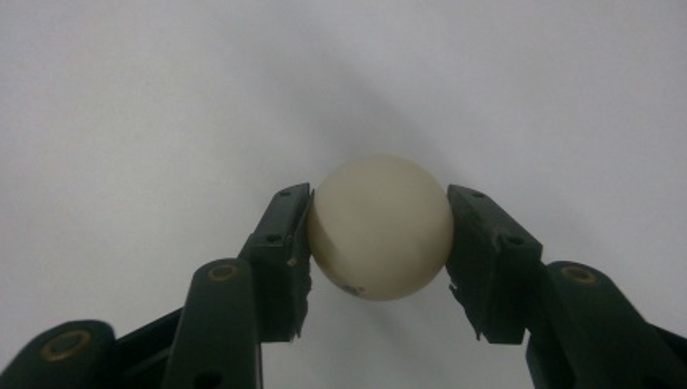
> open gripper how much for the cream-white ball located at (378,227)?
roughly 3.7 cm
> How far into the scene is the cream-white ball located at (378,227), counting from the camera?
Estimated at 8.6 cm.
